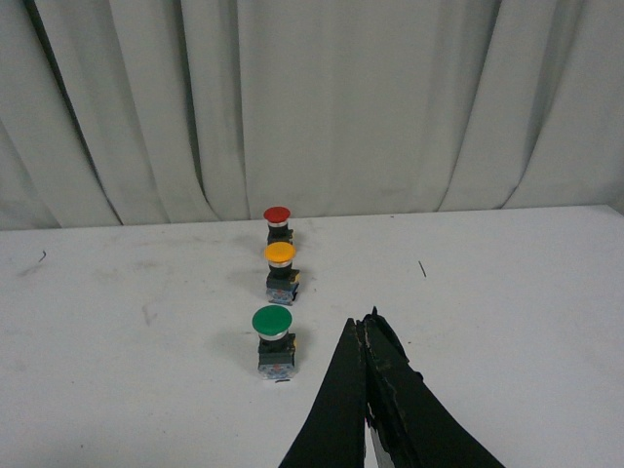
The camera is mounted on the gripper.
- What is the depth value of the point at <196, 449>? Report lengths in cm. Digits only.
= 34.3
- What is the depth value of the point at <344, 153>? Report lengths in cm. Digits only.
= 60.4
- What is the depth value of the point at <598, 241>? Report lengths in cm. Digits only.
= 60.4
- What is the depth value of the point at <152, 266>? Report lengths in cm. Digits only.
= 57.8
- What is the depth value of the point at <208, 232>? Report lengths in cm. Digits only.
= 65.4
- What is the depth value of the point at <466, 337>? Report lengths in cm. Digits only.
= 44.4
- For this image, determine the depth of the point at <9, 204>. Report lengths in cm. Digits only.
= 64.5
